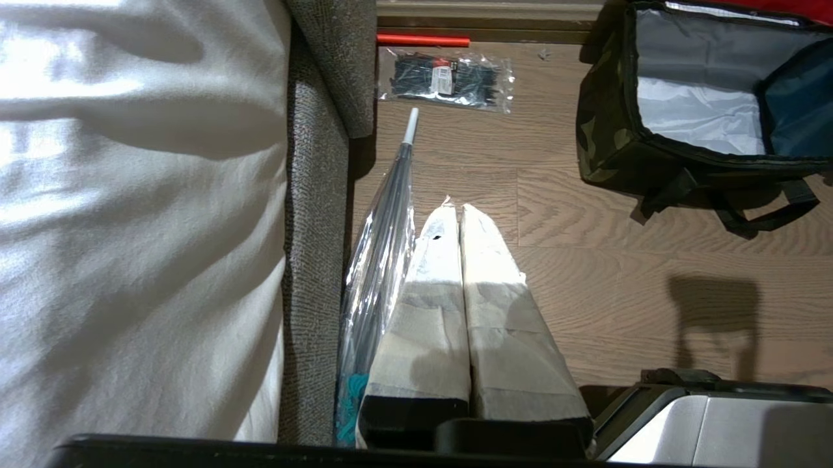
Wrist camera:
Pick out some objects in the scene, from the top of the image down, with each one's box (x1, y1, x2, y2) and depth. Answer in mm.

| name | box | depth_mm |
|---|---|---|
| white blanket | [0, 0, 290, 467] | 175 |
| gray fabric sofa | [279, 0, 376, 445] | 437 |
| camouflage cooler bag | [577, 1, 833, 237] | 705 |
| red stick | [377, 33, 470, 47] | 739 |
| black cable tie pack | [377, 47, 514, 114] | 728 |
| clear plastic umbrella | [334, 108, 418, 447] | 642 |

